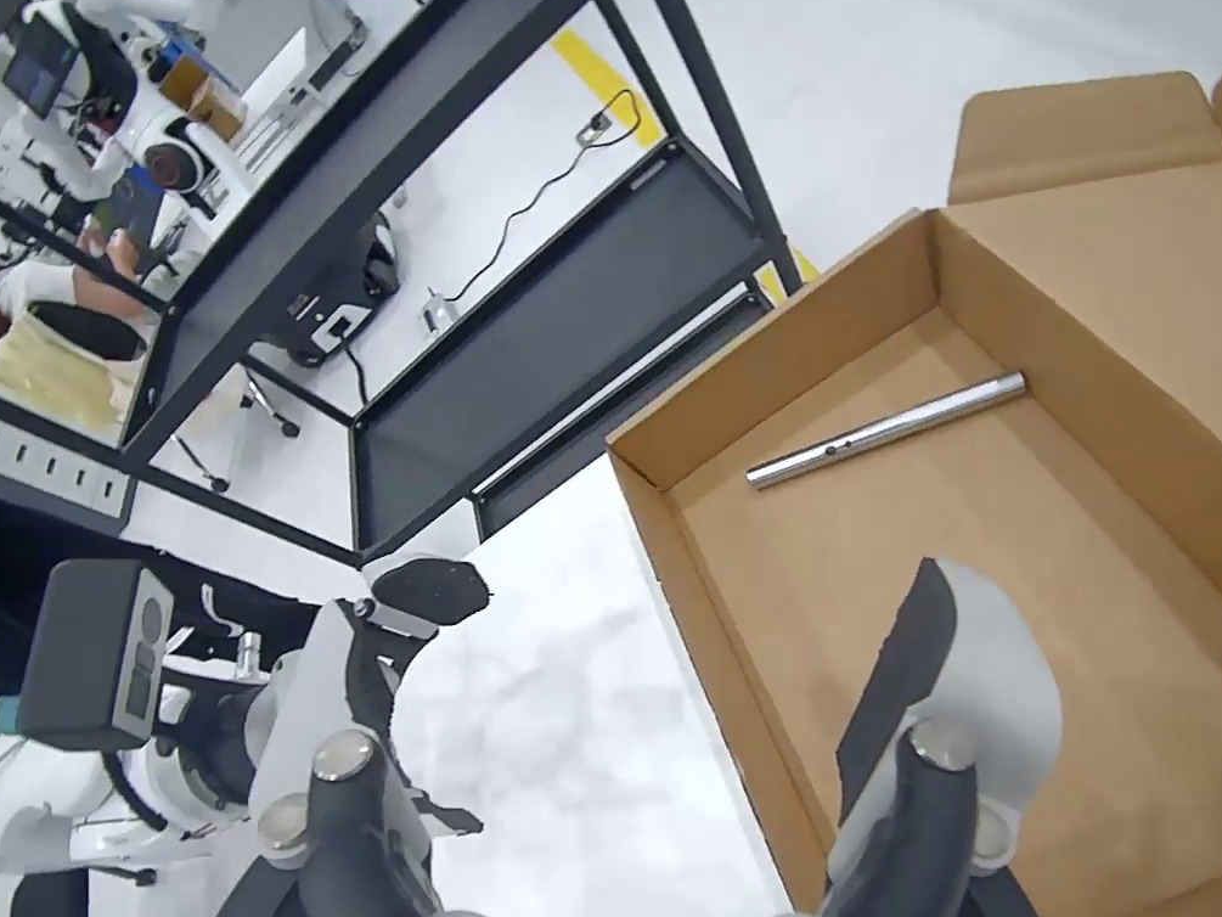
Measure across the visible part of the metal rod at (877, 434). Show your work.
Physical size ≈ 16.1 cm
Opposite edges: (748, 482), (1024, 380)
Size in the image = √((1024 − 748)² + (482 − 380)²) = 294 px
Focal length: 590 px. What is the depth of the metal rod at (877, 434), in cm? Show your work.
Distance = focal length × physical size ÷ size in the image = 590 × 16.1 ÷ 294 = 32.3 cm
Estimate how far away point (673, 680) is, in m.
0.36
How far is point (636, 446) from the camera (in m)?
0.37
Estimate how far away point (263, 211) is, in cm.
71.3
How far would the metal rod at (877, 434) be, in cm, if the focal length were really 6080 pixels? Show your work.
Distance = focal length × physical size ÷ size in the image = 6080 × 16.1 ÷ 294 = 333.0 cm
